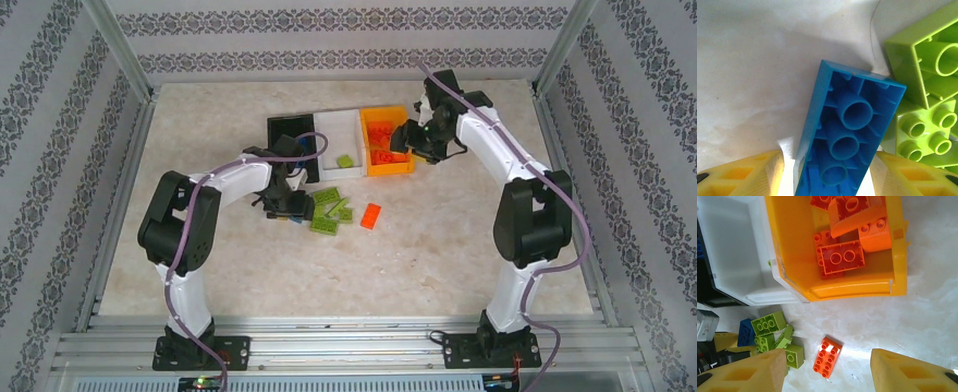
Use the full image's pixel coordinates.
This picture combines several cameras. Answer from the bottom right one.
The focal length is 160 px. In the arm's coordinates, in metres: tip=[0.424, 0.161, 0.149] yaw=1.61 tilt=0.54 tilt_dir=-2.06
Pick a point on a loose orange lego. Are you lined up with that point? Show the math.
Loose orange lego: at (827, 357)
Where the gripper would land: (874, 304)
Offset right in the picture ≈ -0.067 m
Offset up in the picture ≈ -0.089 m
Picture right, in the arm's axes = (cos(yaw), sin(yaw)) = (cos(1.61), sin(1.61)) = (-0.039, 0.999)
Picture up, in the arm's axes = (-sin(yaw), cos(yaw)) = (-0.999, -0.039)
Move = offset right · picture right + offset up · picture up = -0.067 · (-0.039, 0.999) + (-0.089) · (-0.999, -0.039) = (0.092, -0.063) m
Goal = tip + move = (0.424, 0.161) + (0.092, -0.063) = (0.516, 0.098) m
Distance to move = √(0.092² + (-0.063)²) = 0.112 m
Lined up (within 0.02 m)? 0.112 ≥ 0.02, so no
